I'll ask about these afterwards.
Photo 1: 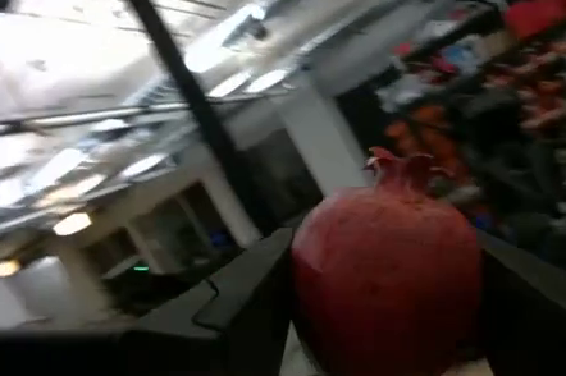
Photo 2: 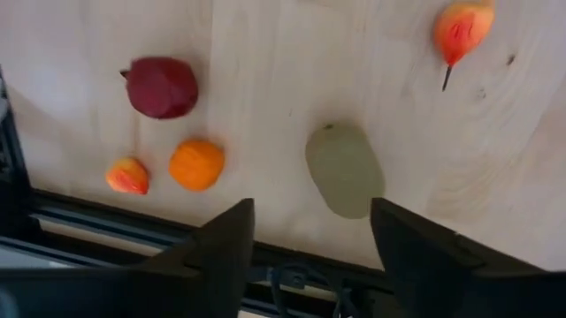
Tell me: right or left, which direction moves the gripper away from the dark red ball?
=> Right
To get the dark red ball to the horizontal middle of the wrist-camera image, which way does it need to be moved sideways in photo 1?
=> Left
